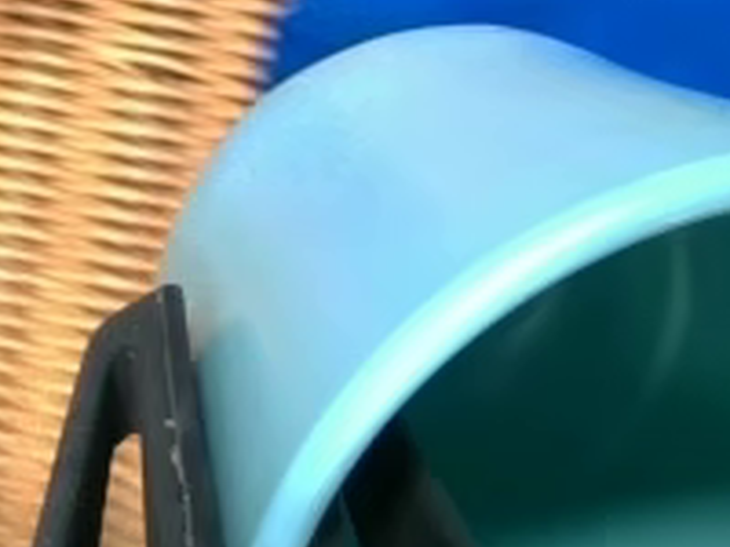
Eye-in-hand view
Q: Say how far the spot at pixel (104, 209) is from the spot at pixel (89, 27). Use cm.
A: 4.4 centimetres
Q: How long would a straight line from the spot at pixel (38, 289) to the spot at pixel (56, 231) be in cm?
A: 1.5 centimetres
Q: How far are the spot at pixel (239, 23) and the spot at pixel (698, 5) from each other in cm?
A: 10.8 centimetres
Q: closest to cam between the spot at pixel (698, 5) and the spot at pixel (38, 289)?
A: The spot at pixel (698, 5)
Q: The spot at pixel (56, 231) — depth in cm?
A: 27.4 centimetres
